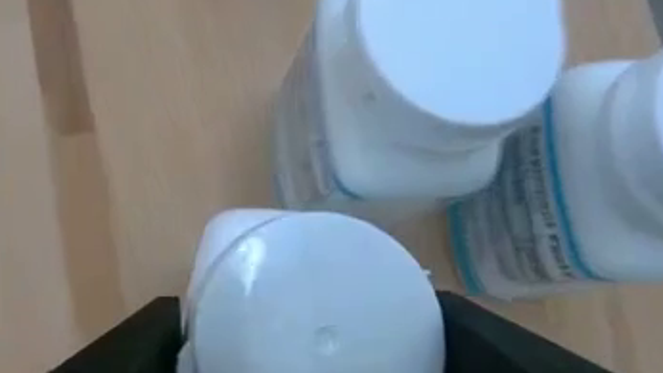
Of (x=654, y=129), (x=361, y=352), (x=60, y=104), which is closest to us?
(x=361, y=352)

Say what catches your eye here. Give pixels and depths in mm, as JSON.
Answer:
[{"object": "white-capped cylindrical medicine bottle", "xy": [313, 337], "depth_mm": 89}]

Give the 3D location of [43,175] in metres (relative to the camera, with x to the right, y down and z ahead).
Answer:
(-0.148, -0.006, 0.302)

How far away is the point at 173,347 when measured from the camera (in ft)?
0.302

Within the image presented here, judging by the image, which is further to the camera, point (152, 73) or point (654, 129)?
point (152, 73)

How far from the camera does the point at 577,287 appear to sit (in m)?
0.151

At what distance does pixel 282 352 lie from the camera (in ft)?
0.288

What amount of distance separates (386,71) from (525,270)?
0.245 feet

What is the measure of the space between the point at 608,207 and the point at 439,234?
0.218ft

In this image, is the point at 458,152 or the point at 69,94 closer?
the point at 458,152

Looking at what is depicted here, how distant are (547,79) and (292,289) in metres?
0.061

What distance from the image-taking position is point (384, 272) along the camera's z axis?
0.095m

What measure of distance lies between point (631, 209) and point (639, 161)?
0.011 meters

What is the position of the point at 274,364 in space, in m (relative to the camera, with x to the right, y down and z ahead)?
(-0.008, 0.026, 0.087)

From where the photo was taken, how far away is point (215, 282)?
8.9 cm

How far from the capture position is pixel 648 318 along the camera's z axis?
0.674 ft

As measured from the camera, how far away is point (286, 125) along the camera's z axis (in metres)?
0.164

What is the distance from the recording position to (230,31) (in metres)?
0.192
